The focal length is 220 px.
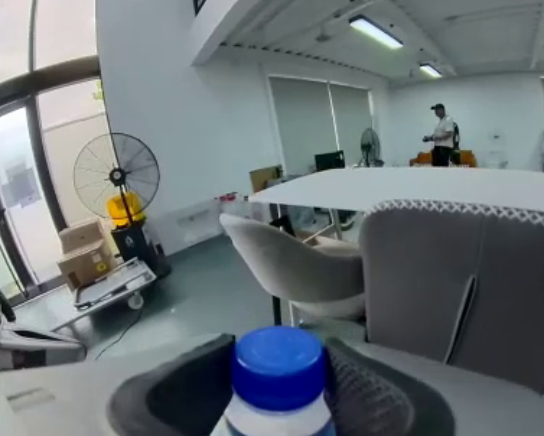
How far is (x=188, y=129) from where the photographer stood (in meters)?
2.746

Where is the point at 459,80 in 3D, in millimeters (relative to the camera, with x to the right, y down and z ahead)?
(4536, -3467, 3854)

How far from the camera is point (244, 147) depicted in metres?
3.277

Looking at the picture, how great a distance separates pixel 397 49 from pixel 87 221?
5752mm

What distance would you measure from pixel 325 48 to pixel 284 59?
747 millimetres

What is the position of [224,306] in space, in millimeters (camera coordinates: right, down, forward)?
(-336, 616, 1440)

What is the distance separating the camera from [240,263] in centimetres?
204.1

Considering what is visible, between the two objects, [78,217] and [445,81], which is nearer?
[78,217]

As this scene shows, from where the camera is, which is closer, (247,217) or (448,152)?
(247,217)

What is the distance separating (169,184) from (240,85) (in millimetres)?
1828

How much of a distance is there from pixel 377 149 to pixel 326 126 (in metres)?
1.336

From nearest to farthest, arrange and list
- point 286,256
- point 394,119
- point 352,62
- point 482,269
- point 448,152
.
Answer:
point 482,269 < point 286,256 < point 448,152 < point 352,62 < point 394,119

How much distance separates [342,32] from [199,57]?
2.163 metres

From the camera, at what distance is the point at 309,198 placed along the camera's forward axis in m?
0.693

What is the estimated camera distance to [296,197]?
75.0cm

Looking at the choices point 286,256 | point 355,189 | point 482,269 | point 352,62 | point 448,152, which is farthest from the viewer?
point 352,62

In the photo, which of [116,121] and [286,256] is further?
[116,121]

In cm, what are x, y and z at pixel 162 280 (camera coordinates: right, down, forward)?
(-108.7, 61.0, 198.9)

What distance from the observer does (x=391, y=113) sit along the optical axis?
558.9 cm

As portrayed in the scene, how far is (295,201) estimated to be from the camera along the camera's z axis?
0.713 m

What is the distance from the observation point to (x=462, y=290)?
8.24 inches

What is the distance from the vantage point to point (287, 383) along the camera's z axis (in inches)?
2.92

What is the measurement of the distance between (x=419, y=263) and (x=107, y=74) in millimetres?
3371
